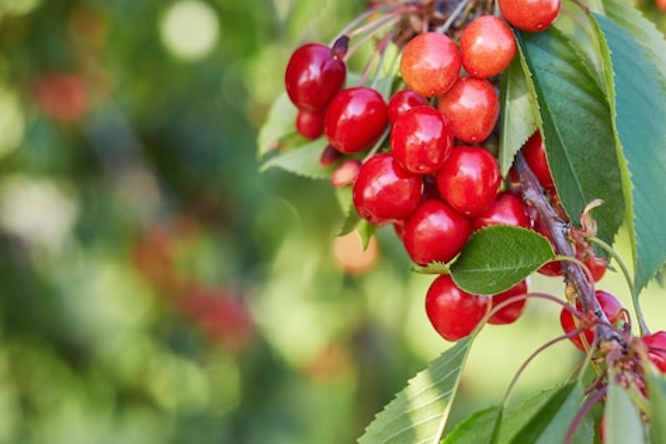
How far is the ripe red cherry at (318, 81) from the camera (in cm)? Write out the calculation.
Edge pixels: (314, 42), (314, 112)
True size ≈ 2.4 cm
Size in pixels = 112 − 42 = 70 px
Focal length ≈ 2290 px
Depth = focal length × true size / size in pixels = 2290 × 2.4 / 70 = 78.5 cm
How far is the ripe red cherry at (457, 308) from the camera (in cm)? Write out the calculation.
Edge pixels: (427, 290), (481, 321)
True size ≈ 2.0 cm
Size in pixels = √((481 − 427)² + (321 − 290)²) = 62 px
Depth = focal length × true size / size in pixels = 2290 × 2.0 / 62 = 73.9 cm
